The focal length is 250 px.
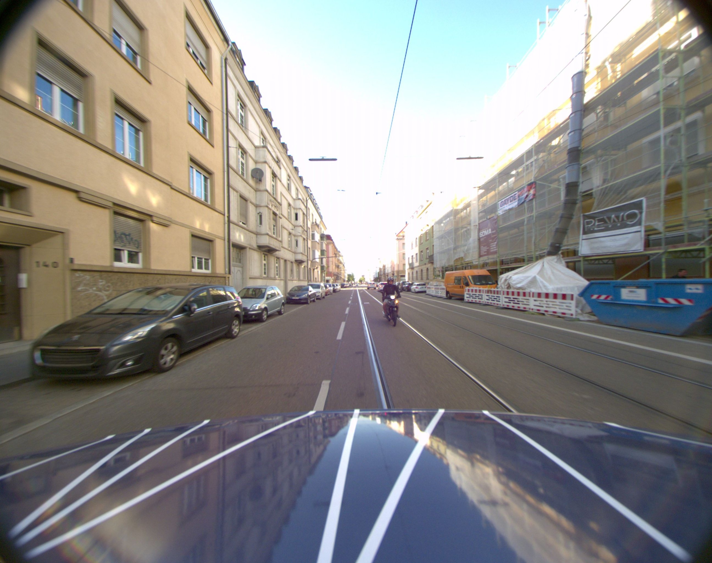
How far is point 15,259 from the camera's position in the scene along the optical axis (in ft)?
19.1

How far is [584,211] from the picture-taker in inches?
500

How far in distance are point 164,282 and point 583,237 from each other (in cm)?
1819

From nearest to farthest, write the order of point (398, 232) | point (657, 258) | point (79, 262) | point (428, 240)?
point (79, 262) → point (657, 258) → point (428, 240) → point (398, 232)

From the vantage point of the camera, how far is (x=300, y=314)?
1363cm

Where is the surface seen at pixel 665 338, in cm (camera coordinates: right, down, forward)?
(861, 150, 698)

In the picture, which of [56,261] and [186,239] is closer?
[56,261]

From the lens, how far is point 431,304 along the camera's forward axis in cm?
1701

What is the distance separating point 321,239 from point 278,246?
105ft

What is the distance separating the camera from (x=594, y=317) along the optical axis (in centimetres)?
1017

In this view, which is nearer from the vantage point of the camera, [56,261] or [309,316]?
[56,261]

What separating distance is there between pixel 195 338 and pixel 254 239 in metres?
14.1

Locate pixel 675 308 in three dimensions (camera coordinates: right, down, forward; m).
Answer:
(8.45, 0.63, 6.65)

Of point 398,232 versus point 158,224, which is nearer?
point 158,224

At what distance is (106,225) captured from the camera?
7452 mm

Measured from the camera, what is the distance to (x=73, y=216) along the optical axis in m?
6.60

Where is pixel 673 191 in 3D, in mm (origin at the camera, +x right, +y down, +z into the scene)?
(12420, -3643, 9813)

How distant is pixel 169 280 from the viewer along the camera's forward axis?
389 inches

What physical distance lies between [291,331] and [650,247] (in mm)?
15366

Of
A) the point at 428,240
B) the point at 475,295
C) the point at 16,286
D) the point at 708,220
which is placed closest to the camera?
the point at 16,286

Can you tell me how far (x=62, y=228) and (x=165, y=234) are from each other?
3481 mm

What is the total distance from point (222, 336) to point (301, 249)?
962 inches

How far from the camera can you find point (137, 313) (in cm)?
488
